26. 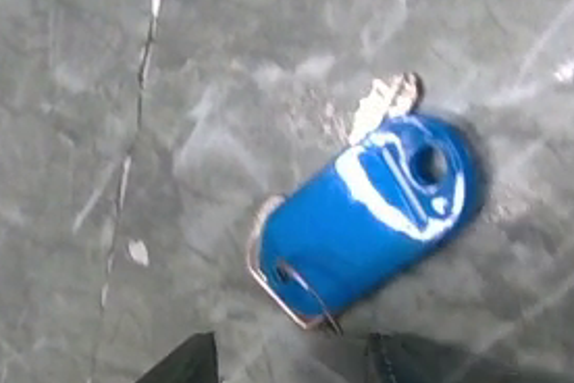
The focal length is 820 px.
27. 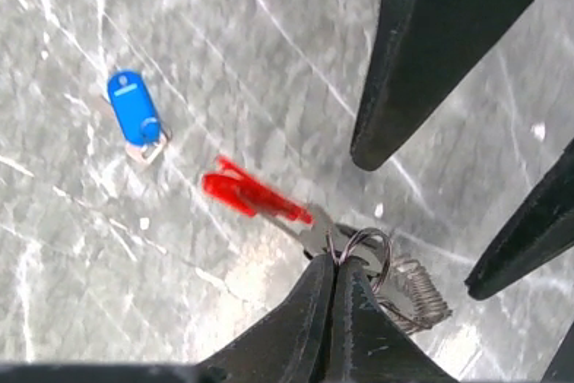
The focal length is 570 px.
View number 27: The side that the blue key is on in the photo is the left.
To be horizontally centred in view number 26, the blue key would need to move left.
